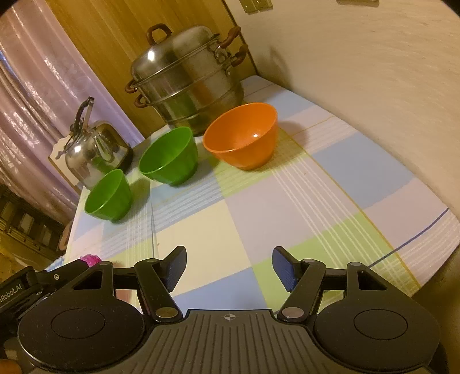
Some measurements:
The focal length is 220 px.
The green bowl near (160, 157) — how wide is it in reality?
12.4cm
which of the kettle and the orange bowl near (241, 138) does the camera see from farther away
The kettle
